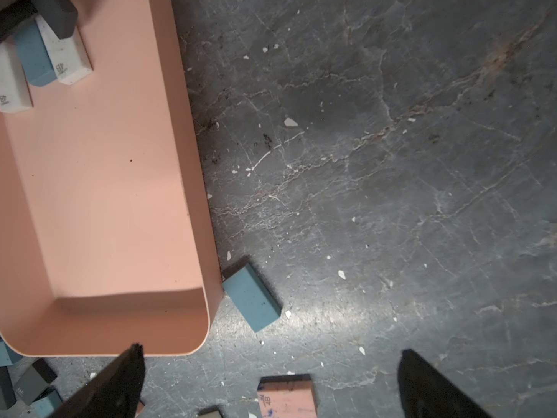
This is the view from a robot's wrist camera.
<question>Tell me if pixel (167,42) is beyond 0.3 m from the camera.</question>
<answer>Nope</answer>
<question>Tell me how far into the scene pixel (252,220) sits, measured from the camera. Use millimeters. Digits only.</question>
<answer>193</answer>
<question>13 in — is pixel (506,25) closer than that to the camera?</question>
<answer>Yep</answer>
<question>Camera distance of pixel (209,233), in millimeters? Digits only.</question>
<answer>191</answer>
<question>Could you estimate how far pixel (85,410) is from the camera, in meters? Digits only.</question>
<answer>0.065</answer>
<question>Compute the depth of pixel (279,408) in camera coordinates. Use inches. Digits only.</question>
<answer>8.0</answer>
